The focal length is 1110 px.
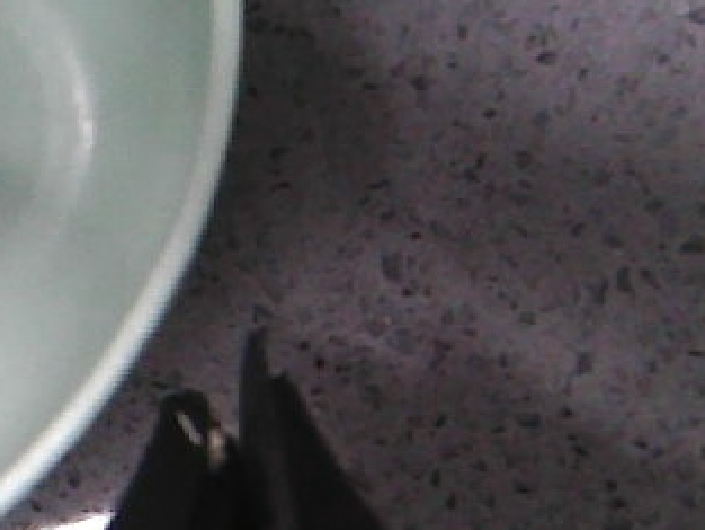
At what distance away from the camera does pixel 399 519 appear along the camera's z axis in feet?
0.529

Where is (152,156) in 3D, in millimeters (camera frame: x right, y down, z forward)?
(-29, -16, 160)

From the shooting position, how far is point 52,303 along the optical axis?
159 millimetres

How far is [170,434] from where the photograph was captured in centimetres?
10.2

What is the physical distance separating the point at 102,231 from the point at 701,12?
0.307 ft

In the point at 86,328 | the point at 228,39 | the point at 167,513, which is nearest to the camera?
the point at 167,513

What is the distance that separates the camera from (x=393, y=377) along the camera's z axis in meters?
0.164

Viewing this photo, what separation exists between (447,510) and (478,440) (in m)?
0.011

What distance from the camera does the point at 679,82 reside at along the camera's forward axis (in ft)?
0.549

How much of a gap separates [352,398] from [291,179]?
0.033 metres

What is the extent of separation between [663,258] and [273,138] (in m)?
0.058

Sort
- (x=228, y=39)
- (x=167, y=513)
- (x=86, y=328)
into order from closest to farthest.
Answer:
(x=167, y=513), (x=228, y=39), (x=86, y=328)

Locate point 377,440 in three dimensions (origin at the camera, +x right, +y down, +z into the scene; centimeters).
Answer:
(0.3, 2.5, 16.2)

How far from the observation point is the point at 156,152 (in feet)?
0.523

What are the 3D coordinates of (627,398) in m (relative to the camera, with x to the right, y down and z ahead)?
(0.037, 0.018, 0.162)

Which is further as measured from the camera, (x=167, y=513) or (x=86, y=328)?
(x=86, y=328)

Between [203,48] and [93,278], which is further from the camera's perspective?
[93,278]

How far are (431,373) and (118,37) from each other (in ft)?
0.223

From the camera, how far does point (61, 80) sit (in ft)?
0.550

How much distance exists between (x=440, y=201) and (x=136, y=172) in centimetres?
4.5

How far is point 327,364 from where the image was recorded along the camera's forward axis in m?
0.164

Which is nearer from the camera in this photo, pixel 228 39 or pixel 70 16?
pixel 228 39

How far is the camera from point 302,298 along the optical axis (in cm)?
16.5
